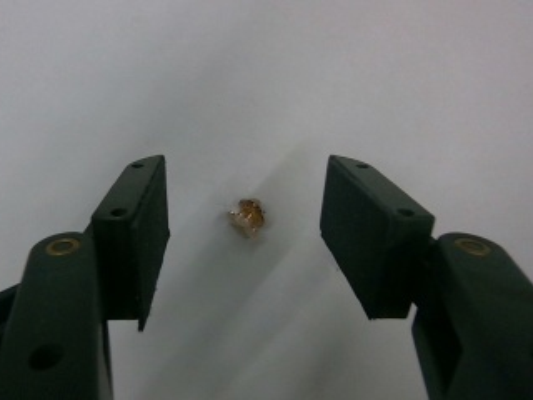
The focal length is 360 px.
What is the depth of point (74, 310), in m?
0.058
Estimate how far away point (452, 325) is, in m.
0.068
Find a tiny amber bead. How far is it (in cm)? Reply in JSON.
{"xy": [249, 215], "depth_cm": 12.3}
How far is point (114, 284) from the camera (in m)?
0.080
